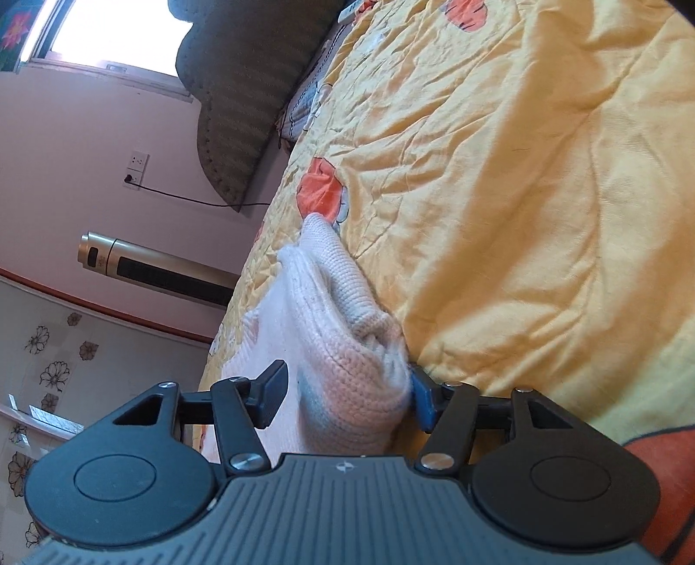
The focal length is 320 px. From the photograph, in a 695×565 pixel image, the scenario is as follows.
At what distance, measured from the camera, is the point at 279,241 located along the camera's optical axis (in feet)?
1.434

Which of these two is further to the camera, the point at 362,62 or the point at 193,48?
the point at 193,48

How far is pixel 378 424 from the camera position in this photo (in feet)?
0.384

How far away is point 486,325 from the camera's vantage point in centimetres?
12.1

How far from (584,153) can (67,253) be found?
5.990 ft

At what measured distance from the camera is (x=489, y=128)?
124 millimetres

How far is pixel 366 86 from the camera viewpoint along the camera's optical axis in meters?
0.333

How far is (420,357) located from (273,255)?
334 millimetres

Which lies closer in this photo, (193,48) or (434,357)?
(434,357)

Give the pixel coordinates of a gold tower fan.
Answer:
[160, 270]

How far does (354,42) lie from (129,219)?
4.086 feet

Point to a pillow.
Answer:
(303, 104)

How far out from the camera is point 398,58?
0.265 meters

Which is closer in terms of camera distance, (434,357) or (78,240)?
(434,357)

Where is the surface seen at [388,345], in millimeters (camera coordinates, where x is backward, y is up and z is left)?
(-145, -24, -21)

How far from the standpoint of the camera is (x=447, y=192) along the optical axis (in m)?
0.156

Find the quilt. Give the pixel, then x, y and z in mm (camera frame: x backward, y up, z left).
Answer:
(521, 173), at (-112, 49, -73)

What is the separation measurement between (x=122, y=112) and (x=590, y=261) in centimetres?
157.7

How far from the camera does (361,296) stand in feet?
0.553

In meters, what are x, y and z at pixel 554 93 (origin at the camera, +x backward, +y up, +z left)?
(-0.100, 0.088, -0.093)
